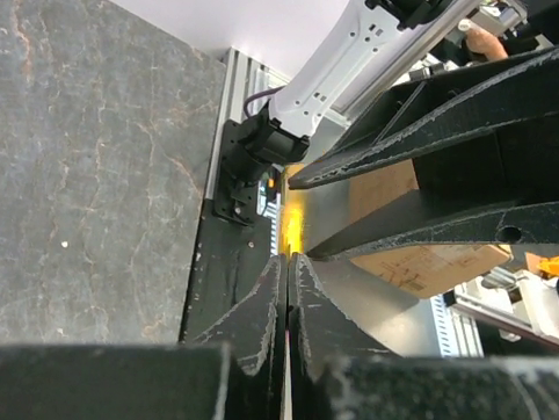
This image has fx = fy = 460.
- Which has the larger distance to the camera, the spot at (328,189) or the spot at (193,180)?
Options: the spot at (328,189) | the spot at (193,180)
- the spot at (328,189)
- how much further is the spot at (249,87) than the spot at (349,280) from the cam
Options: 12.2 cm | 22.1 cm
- 12.2 cm
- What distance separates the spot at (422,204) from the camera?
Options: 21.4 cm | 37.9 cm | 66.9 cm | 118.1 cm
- 21.4 cm
